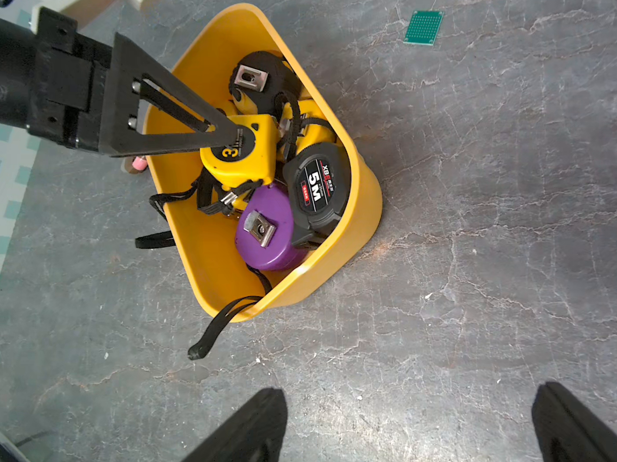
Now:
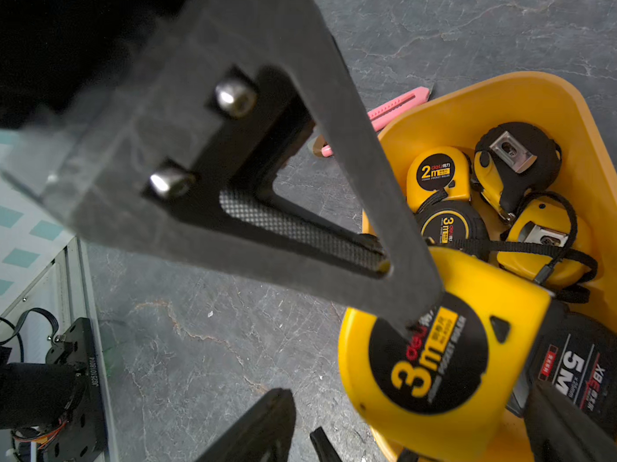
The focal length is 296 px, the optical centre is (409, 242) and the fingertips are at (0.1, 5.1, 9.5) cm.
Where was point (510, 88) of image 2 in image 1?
[225, 30]
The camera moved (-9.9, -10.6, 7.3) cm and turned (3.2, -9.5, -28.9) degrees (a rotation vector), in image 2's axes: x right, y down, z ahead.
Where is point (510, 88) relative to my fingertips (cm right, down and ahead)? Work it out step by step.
Match in image 1: (225, 30)
Lens distortion: small, but non-square pixels can throw off triangulation
Depth: about 23.0 cm
Right of the camera: about 7.9 cm
Down from the camera: about -11.1 cm
From the fingertips = (right, down, depth) - fingertips = (7.9, -11.1, 23.0) - (0.1, 5.1, 9.5) = (7.8, -16.2, 13.5) cm
Between the fingers? no
